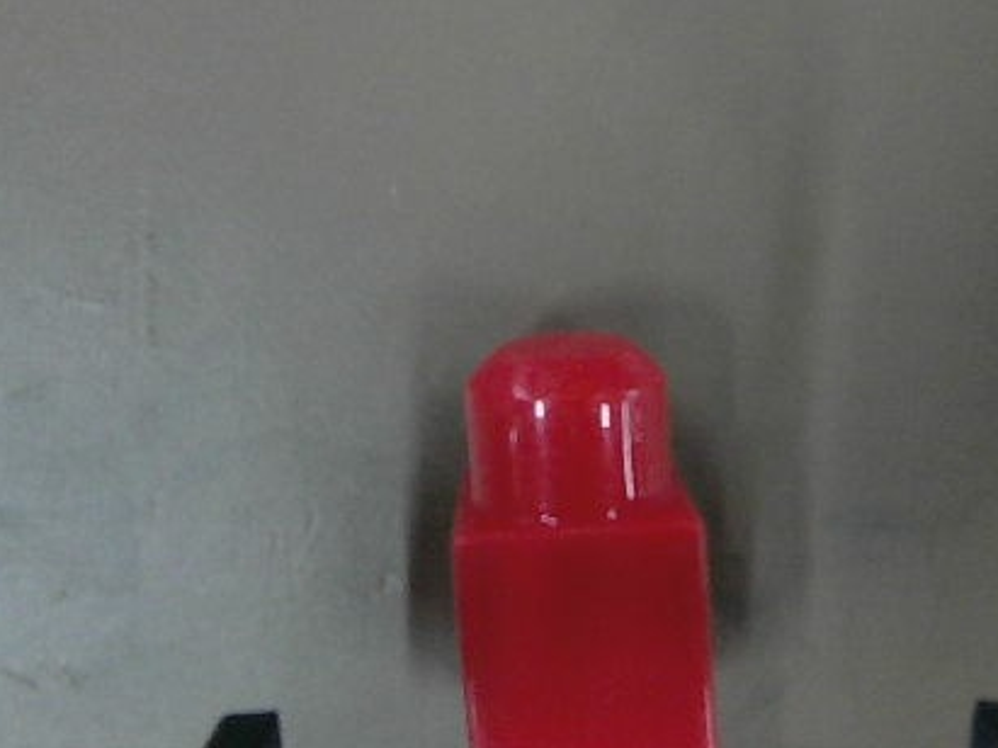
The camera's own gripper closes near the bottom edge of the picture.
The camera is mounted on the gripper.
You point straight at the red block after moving 0.6 centimetres to the left and 2.9 centimetres up.
